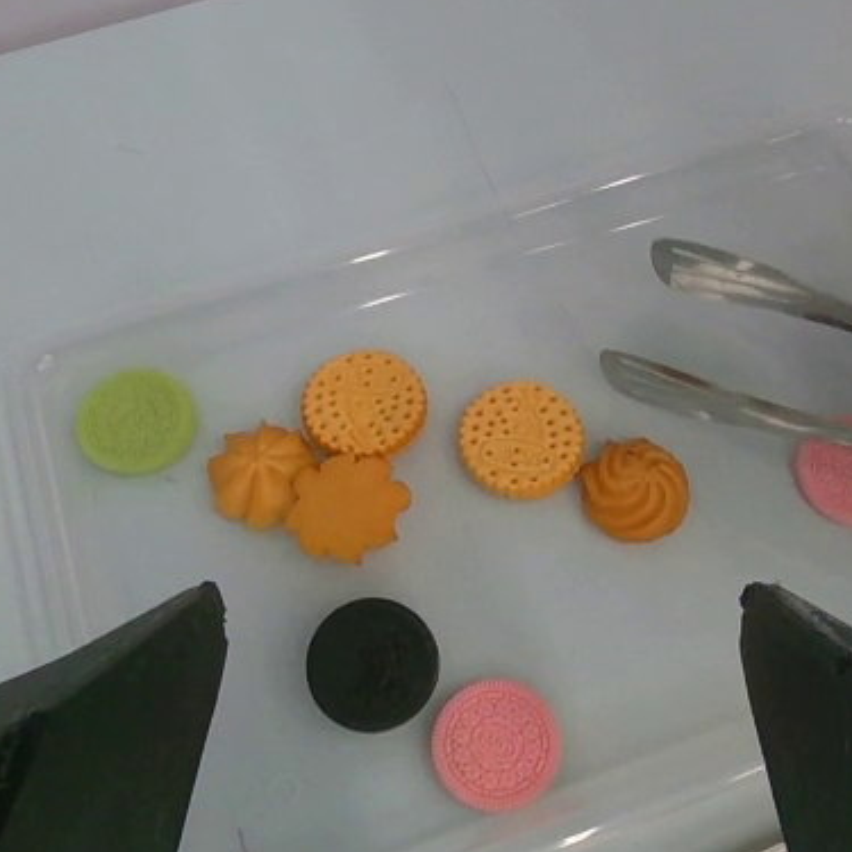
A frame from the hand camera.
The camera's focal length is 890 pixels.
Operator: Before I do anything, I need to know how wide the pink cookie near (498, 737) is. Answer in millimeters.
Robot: The physical width of the pink cookie near (498, 737) comes out to 43 mm.
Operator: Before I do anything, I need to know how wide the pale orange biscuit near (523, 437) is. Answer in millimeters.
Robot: The physical width of the pale orange biscuit near (523, 437) comes out to 48 mm.
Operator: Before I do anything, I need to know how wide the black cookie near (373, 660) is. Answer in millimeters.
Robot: The physical width of the black cookie near (373, 660) comes out to 44 mm.
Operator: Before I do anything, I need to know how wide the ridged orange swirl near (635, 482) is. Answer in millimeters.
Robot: The physical width of the ridged orange swirl near (635, 482) comes out to 38 mm.
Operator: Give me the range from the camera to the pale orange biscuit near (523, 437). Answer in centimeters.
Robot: In this image, the depth of the pale orange biscuit near (523, 437) is roughly 33.9 cm.
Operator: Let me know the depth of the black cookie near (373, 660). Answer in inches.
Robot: The camera is separated from the black cookie near (373, 660) by 12.0 in.
